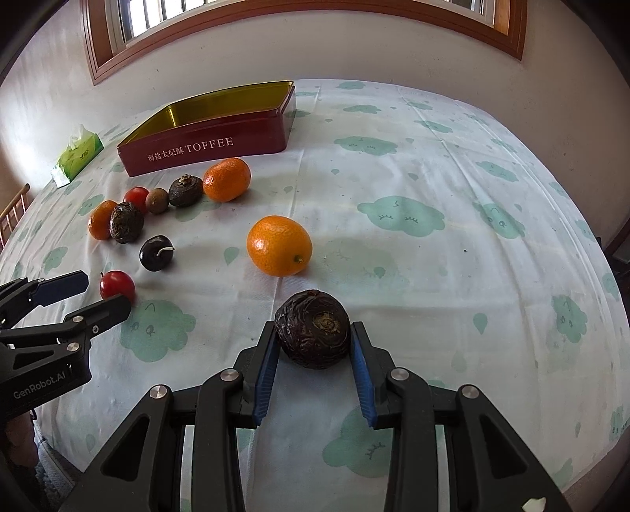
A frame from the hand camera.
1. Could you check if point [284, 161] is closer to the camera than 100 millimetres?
no
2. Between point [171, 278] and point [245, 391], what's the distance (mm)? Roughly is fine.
122 millimetres
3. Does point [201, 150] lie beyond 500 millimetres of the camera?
no
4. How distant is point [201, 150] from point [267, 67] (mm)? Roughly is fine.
541 millimetres
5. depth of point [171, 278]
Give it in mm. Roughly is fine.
153 millimetres
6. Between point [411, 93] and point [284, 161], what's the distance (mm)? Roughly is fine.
438 millimetres
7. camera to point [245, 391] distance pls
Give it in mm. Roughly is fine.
68 millimetres
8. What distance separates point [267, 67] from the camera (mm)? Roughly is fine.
524 millimetres
